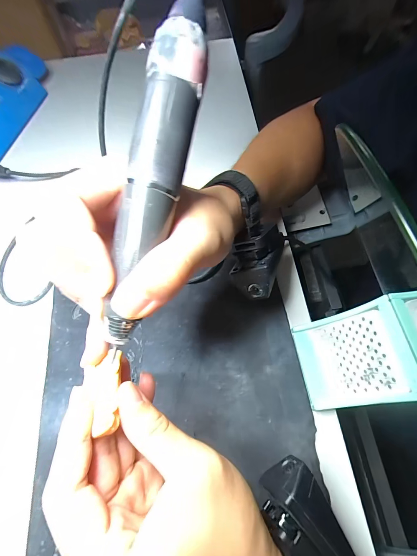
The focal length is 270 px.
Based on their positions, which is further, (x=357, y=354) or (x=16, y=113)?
(x=16, y=113)

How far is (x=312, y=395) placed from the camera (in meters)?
0.242

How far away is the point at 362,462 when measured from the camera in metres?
0.313

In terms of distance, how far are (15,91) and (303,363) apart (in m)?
0.548

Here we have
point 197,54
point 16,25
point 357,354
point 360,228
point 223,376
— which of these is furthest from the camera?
point 16,25

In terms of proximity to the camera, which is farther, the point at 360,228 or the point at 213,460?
the point at 360,228

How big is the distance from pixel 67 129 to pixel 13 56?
115mm

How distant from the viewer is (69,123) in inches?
20.45

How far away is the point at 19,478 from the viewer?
0.222 meters

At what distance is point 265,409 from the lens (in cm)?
23.3

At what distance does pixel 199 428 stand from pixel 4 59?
22.87 inches

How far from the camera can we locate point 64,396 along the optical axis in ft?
0.814

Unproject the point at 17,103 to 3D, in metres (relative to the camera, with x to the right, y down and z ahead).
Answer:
(-0.283, -0.257, 0.413)

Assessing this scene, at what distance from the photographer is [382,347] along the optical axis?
0.676 ft

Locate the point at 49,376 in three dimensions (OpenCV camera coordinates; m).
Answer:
(-0.152, 0.097, 0.255)

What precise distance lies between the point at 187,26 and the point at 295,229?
31.4cm

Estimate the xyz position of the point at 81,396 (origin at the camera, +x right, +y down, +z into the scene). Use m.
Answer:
(-0.063, 0.061, 0.133)

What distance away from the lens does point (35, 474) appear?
0.223m

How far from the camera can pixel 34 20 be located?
533 millimetres

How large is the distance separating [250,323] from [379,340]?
109 mm

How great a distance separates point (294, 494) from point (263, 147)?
278 millimetres

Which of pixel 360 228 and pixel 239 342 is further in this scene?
pixel 360 228

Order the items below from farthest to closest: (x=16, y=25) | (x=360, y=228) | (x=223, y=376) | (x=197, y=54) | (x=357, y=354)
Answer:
(x=16, y=25) → (x=360, y=228) → (x=223, y=376) → (x=357, y=354) → (x=197, y=54)
